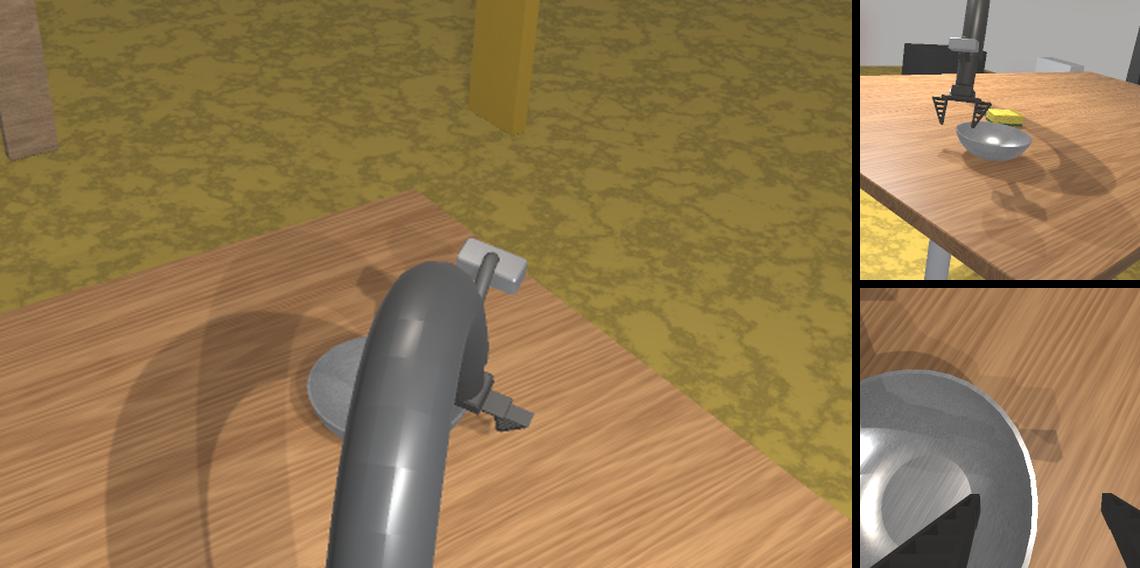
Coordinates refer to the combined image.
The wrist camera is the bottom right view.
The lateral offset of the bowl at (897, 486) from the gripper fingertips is 10.6 centimeters left.
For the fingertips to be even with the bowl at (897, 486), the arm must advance 5.4 centimeters.
